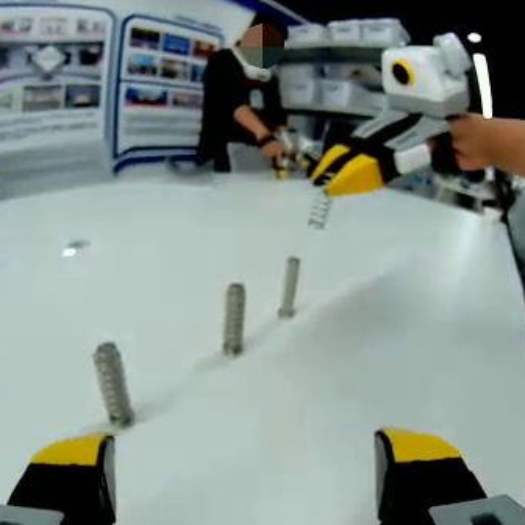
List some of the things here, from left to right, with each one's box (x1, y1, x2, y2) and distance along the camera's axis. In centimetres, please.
- white storage bin: [280, 78, 322, 106]; 242.5 cm
- white storage bin: [286, 23, 328, 45]; 210.2 cm
- white storage bin: [320, 80, 367, 109]; 226.6 cm
- white storage bin: [328, 20, 361, 44]; 200.6 cm
- white storage bin: [361, 19, 409, 47]; 176.0 cm
- small clear plastic object: [433, 33, 472, 77]; 19.0 cm

